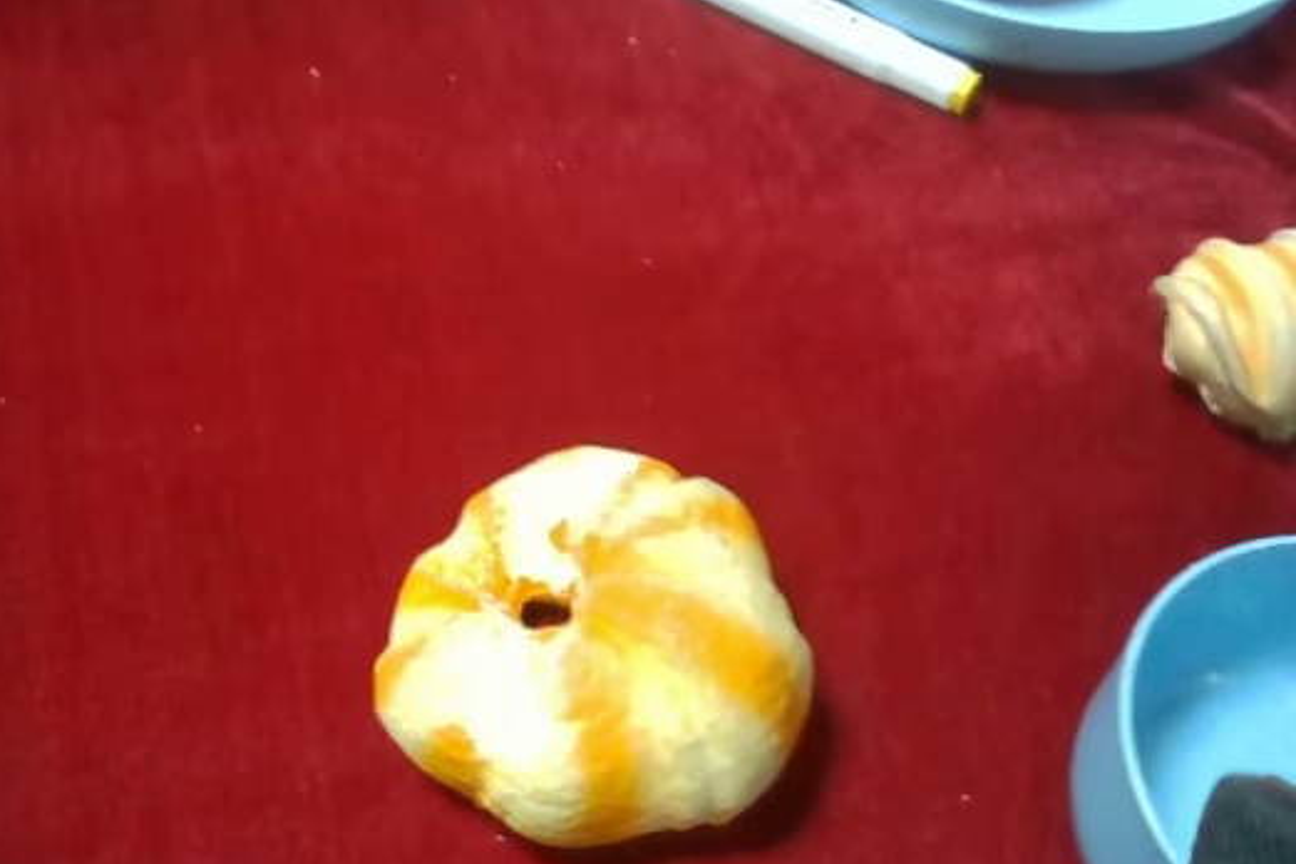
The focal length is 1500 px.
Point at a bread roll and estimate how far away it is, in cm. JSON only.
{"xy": [594, 679], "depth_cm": 34.5}
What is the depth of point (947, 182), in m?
0.49
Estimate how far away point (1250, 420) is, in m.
0.43
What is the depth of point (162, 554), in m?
0.41
